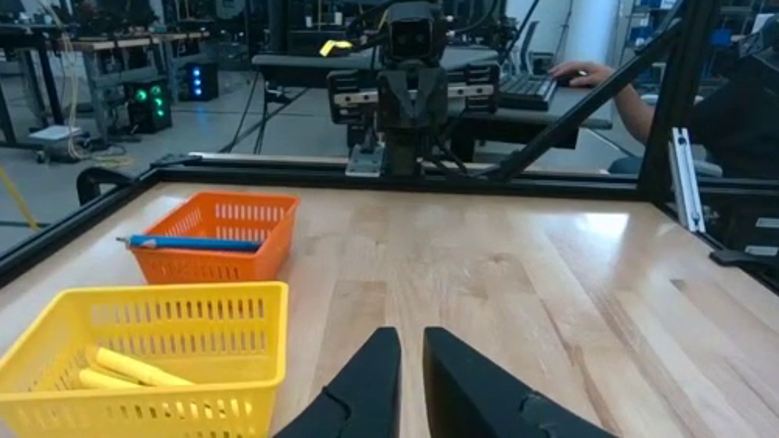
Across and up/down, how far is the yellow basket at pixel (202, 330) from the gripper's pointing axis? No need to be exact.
The gripper should go 13cm left and 11cm down.
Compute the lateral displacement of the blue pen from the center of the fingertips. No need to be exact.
It comes to 19cm left.
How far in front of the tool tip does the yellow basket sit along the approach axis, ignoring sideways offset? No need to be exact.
Estimated 22cm.
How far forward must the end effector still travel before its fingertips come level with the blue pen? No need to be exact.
Approx. 29cm.
